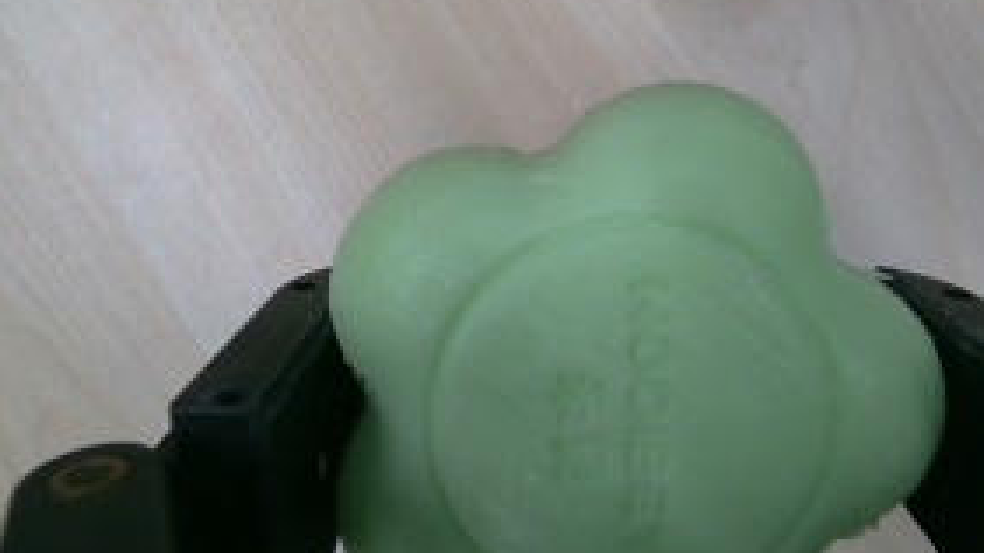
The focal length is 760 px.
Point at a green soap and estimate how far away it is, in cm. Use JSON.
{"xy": [653, 418], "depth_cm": 6.6}
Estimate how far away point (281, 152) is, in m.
0.159
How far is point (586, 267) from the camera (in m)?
0.066
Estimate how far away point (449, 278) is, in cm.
6.8
